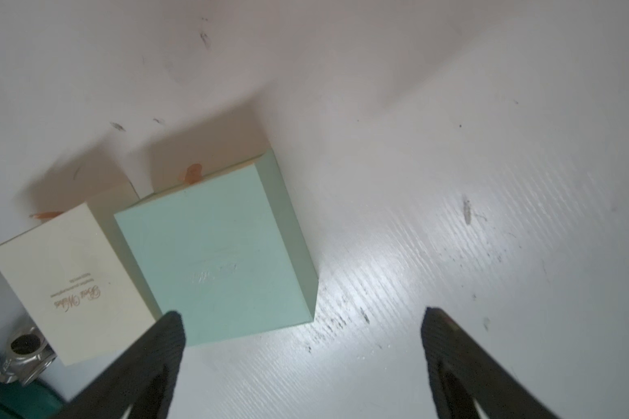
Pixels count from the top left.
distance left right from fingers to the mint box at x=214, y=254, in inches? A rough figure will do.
2 inches to the left
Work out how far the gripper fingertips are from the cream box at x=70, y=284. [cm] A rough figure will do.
16 centimetres
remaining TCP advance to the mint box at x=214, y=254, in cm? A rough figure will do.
5 centimetres
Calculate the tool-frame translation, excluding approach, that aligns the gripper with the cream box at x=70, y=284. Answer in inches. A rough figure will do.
6 inches to the left / 2 inches down
